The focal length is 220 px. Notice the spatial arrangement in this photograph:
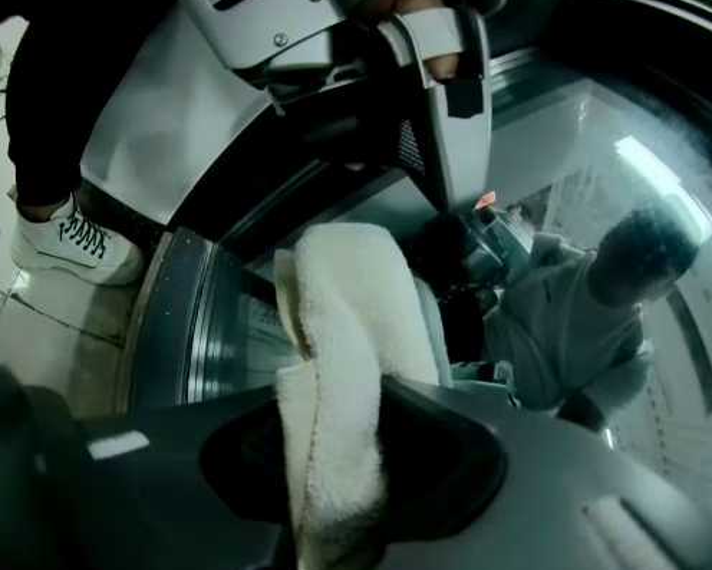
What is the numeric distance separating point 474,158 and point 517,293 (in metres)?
0.530

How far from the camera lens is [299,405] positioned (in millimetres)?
80

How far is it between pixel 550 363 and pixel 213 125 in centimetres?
74.3

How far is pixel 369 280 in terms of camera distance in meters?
0.104

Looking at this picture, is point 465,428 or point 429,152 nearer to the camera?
point 465,428

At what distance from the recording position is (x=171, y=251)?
0.800 ft

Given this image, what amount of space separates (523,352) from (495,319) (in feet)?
0.344

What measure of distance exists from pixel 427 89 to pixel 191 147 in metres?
0.315

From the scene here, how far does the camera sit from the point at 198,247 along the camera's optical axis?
286 millimetres

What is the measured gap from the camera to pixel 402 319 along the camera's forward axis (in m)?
0.106

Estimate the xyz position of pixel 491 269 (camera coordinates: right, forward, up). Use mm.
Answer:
(148, 214, 15)

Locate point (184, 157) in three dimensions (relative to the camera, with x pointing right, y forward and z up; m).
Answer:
(-0.240, 0.226, 0.173)

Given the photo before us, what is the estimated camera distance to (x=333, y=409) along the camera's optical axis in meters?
0.084

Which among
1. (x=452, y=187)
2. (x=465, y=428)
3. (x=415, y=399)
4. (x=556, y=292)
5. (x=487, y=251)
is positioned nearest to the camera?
(x=465, y=428)

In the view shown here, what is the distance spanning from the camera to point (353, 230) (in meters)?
0.109

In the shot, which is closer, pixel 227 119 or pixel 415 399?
pixel 415 399

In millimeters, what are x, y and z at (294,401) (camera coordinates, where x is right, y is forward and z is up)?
(-24, 79, -46)

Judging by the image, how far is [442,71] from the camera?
2.34 inches

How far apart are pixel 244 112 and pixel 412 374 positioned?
0.315 m

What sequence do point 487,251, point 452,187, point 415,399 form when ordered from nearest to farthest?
point 415,399, point 452,187, point 487,251

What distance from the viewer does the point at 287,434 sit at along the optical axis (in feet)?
0.251

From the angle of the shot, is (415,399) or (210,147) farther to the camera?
(210,147)

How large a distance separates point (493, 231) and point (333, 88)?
0.237m
